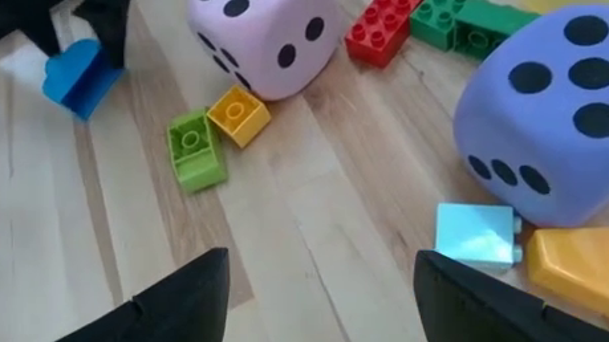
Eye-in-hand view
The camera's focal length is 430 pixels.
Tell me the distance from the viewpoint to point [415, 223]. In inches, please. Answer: 10.3 in
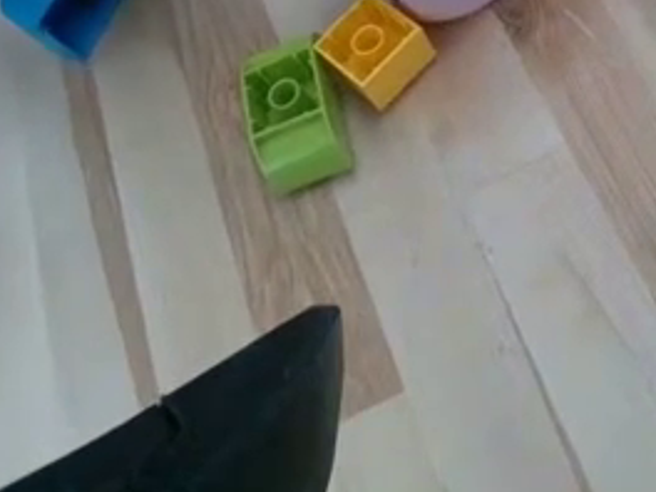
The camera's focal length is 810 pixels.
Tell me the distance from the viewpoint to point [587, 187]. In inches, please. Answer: 10.6 in
